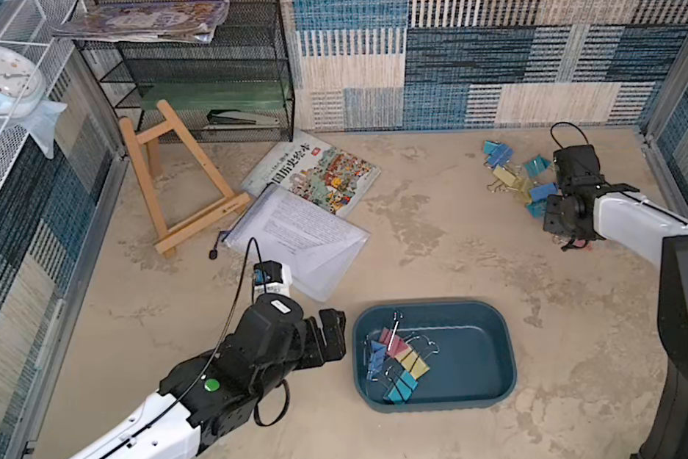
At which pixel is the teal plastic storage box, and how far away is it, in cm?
(479, 373), 89.3 cm
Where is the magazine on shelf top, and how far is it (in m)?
(197, 20), 0.883 m
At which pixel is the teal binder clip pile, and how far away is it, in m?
(538, 164), 1.106 m
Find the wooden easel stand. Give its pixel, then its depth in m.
(233, 203), 1.050 m
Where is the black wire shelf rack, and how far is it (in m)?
(241, 76), 1.139 m
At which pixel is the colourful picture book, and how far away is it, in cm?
(335, 178), 113.9 cm
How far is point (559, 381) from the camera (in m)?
0.885
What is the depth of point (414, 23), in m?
1.061
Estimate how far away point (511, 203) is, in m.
1.114
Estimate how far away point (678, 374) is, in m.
0.578
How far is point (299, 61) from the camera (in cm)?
111.8
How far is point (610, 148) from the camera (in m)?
1.213
